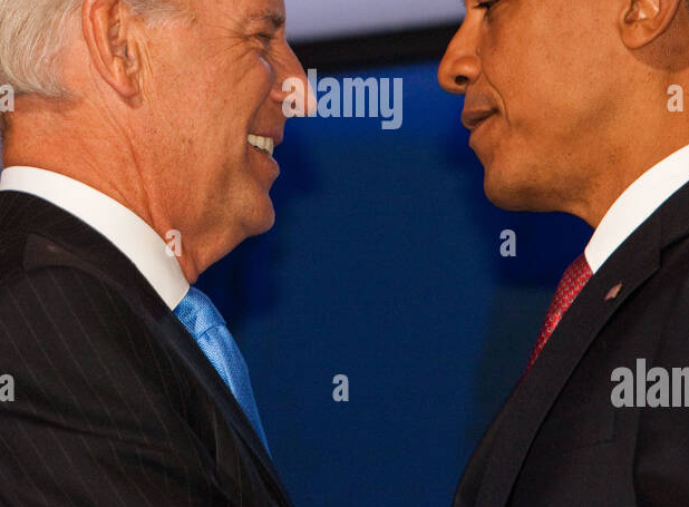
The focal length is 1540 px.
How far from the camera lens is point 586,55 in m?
2.50

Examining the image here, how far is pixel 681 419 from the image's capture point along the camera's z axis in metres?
2.08

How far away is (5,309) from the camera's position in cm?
229

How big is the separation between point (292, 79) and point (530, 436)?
1.01 m

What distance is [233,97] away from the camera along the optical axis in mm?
2786

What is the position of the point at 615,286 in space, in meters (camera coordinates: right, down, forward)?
(0.40, 0.05, 2.27)

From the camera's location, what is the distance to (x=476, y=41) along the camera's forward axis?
2.67 metres

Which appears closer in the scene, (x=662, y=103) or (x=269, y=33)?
(x=662, y=103)

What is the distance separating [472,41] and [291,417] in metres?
0.97

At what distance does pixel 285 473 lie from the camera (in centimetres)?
324

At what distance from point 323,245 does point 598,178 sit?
85 cm

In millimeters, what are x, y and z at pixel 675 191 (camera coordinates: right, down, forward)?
(503, -95, 2347)

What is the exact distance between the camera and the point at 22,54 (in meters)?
2.58

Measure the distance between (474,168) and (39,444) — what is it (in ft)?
4.07

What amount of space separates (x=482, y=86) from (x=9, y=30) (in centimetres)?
82

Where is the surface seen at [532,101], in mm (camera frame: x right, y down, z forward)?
(315, -254, 2579)

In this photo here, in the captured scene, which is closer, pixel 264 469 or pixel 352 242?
pixel 264 469

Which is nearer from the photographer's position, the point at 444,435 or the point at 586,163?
the point at 586,163

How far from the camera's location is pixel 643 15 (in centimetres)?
243

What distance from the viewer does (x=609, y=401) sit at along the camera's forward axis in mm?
2199

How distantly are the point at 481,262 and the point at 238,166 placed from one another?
2.08ft
